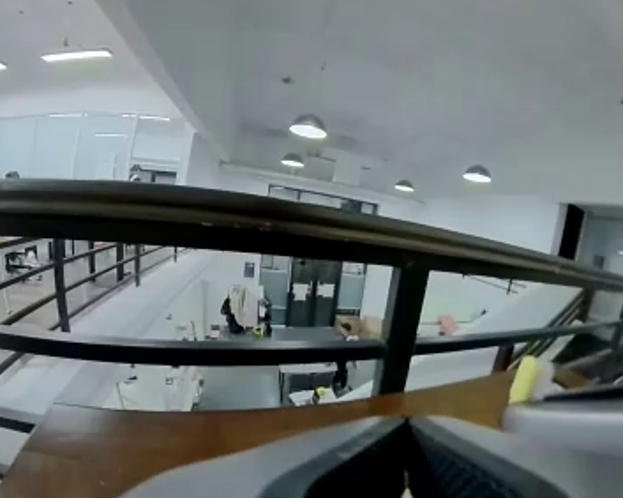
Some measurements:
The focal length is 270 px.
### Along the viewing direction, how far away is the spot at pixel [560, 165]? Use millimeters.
About 3332 mm.

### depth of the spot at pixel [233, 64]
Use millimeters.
About 3962 mm.

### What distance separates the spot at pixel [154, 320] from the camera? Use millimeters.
About 2469 mm.

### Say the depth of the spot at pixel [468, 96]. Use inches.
About 139.0 in.

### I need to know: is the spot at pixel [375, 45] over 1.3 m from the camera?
Yes.

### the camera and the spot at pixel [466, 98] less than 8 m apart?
Yes.

